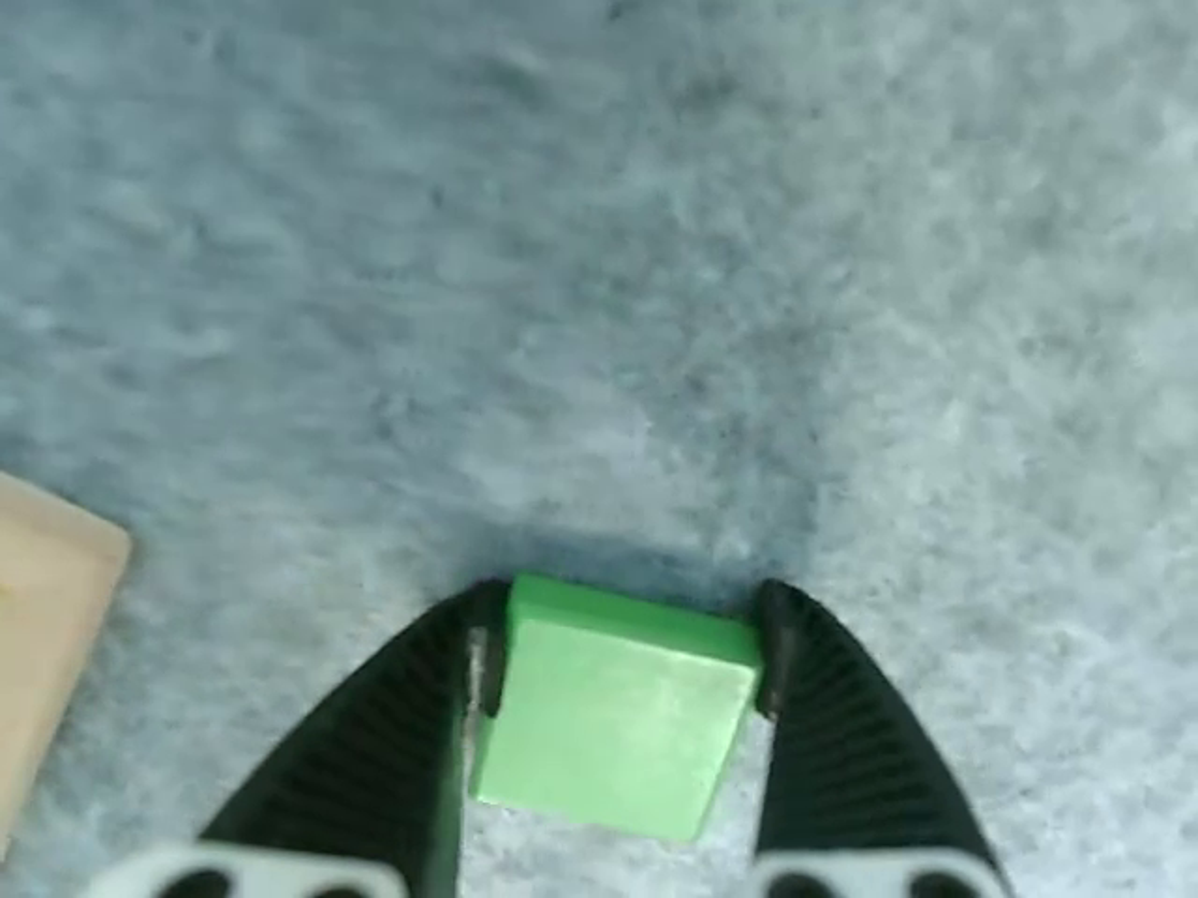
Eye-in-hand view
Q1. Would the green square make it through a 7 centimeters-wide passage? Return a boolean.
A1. true

